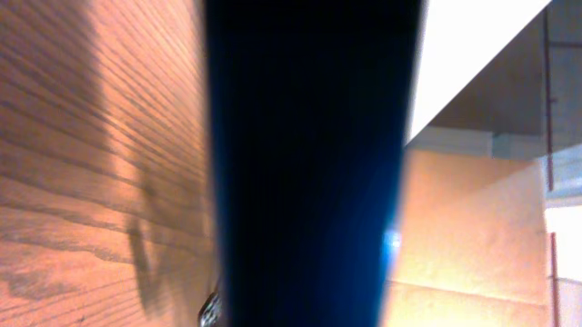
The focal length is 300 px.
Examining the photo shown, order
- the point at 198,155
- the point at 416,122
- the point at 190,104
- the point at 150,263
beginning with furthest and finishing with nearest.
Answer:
the point at 416,122
the point at 198,155
the point at 190,104
the point at 150,263

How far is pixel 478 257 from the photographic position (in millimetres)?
891

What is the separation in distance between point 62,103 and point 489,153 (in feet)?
3.637

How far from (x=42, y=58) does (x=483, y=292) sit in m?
1.092

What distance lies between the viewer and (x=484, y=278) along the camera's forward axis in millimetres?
878

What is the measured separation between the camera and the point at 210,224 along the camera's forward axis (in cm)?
34.4

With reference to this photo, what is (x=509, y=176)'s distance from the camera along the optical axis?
0.929 metres

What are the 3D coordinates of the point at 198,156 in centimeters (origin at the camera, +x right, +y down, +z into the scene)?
(-9.1, -0.7, 28.4)

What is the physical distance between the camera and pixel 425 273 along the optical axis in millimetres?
900

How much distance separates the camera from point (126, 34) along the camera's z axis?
0.166 m

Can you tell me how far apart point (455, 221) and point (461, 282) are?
18.1 centimetres

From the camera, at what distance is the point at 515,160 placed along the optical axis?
3.084 feet

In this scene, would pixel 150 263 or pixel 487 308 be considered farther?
pixel 487 308

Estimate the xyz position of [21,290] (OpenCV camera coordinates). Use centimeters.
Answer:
(-11.7, 5.5, 12.6)

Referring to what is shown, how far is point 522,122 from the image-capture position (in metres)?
0.961

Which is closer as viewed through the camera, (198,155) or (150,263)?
(150,263)

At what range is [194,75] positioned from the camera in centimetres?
25.3

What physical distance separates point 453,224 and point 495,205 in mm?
144

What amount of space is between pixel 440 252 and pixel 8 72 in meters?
1.023

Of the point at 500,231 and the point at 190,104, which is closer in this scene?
the point at 190,104

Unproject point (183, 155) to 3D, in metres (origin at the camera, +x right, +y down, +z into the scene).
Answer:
(-0.095, -0.007, 0.255)

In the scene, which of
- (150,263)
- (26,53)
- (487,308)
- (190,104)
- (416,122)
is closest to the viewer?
(26,53)
